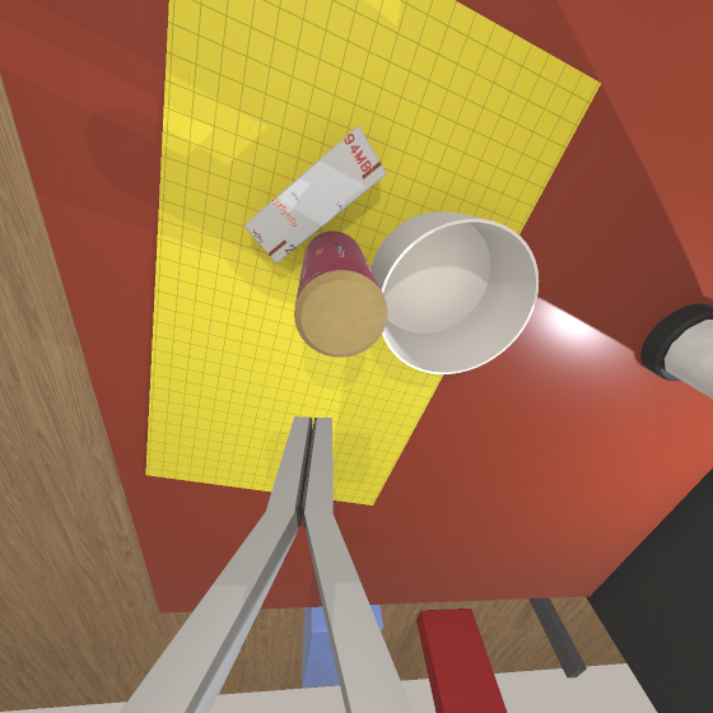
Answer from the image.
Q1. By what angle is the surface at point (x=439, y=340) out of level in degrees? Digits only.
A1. 86

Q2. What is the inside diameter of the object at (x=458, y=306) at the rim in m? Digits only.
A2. 0.120

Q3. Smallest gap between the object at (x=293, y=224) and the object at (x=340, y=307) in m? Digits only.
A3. 0.006

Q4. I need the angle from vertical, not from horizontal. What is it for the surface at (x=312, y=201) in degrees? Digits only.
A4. 90

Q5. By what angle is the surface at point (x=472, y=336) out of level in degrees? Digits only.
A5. 87

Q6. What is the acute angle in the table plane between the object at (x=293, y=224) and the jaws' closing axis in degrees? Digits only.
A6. 38

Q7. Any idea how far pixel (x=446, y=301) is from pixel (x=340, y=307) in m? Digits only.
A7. 0.177

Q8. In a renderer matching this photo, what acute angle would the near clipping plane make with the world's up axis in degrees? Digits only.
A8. 60

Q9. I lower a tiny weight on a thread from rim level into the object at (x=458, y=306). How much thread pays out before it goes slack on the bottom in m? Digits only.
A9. 0.070

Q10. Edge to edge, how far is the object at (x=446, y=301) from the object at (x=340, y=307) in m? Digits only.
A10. 0.006

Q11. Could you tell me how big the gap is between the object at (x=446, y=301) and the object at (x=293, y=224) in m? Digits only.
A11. 0.041

